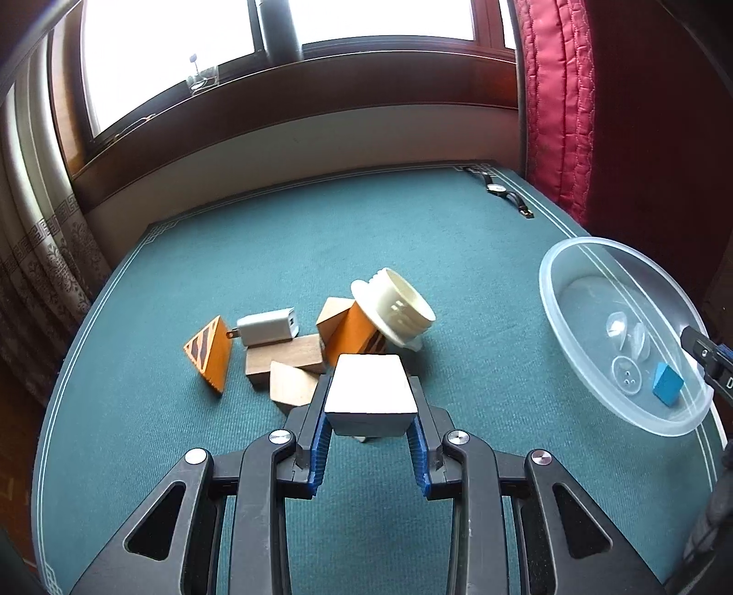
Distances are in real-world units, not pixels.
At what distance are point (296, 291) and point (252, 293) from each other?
1.96 inches

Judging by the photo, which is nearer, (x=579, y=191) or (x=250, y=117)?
(x=579, y=191)

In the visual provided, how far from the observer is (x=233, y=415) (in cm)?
18.2

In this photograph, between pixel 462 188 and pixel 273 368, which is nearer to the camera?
pixel 273 368

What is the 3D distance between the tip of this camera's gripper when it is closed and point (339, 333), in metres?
0.080

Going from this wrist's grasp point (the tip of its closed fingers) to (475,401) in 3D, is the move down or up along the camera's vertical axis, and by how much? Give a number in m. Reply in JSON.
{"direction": "down", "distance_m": 0.026}

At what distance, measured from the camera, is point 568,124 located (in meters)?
0.268

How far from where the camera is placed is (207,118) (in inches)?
14.55

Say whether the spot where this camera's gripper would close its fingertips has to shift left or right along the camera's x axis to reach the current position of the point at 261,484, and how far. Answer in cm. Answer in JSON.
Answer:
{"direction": "left", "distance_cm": 2.7}

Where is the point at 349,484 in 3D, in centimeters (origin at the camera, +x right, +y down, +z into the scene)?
(-1.1, 10.4, 14.5)

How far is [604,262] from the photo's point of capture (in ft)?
0.808

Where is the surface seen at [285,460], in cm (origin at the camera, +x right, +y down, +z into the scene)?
(-2.4, 4.4, 7.2)

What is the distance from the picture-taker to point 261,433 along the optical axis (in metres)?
0.171

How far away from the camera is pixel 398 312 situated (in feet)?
0.562

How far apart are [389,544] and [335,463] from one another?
62mm

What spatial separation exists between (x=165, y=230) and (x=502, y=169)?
2.205 feet

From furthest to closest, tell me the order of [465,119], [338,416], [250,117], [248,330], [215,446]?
[465,119] → [250,117] → [248,330] → [215,446] → [338,416]

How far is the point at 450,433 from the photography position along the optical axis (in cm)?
8.0

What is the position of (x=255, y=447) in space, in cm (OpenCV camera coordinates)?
(-3.3, 4.1, 7.2)

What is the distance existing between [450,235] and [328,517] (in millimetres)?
295

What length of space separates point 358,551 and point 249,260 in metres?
0.312

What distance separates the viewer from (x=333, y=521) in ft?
0.424

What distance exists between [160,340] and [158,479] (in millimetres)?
153

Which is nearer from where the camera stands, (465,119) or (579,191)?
(579,191)

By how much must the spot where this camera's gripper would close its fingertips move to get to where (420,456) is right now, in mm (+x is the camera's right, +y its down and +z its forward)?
(16, 10, -54)

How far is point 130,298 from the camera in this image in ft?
0.999

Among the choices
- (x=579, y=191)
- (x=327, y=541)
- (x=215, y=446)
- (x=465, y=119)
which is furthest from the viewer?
(x=465, y=119)
